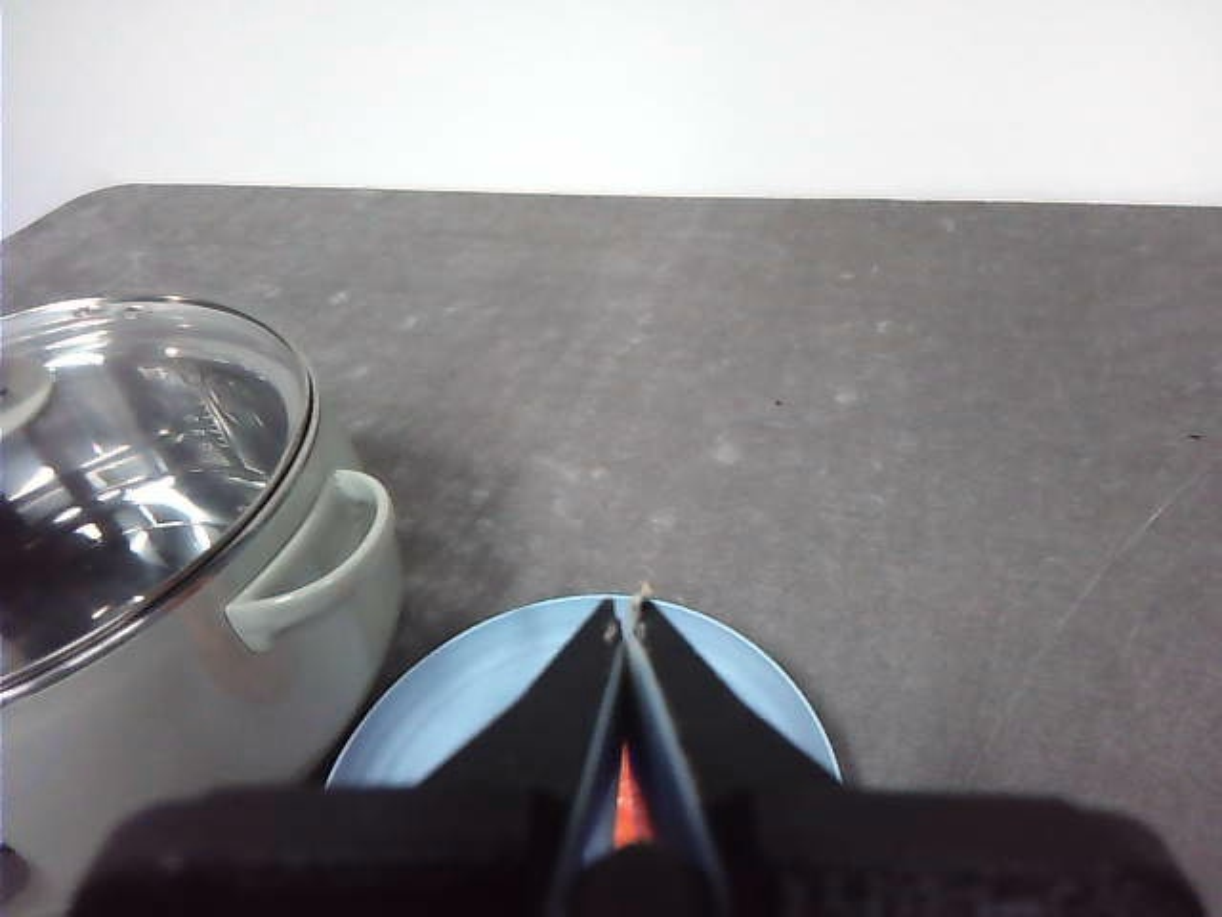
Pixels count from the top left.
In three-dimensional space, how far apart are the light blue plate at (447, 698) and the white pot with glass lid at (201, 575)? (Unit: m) ~0.137m.
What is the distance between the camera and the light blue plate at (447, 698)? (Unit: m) ~0.386m.
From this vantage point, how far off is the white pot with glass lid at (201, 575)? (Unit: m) ~0.282m.
